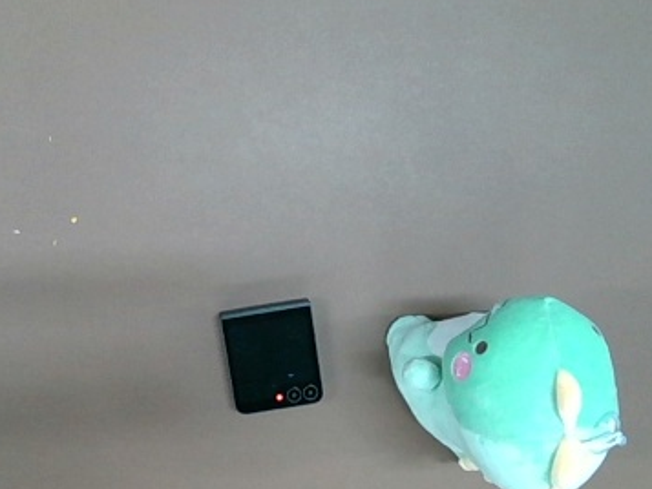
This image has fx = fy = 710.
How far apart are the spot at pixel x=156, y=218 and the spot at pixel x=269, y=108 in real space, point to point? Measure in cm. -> Roughly 11.8 cm in a straight line.
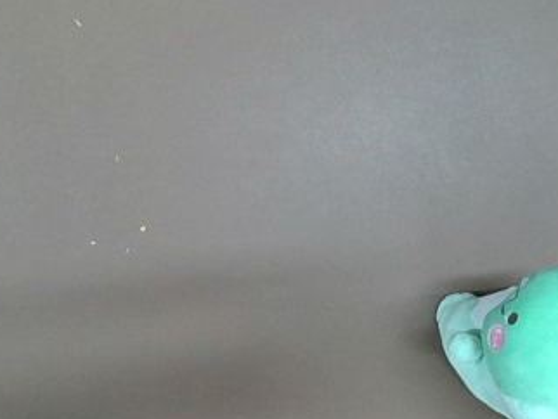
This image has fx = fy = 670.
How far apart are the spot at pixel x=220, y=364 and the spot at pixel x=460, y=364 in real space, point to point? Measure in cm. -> Roughly 20.2 cm in a straight line.
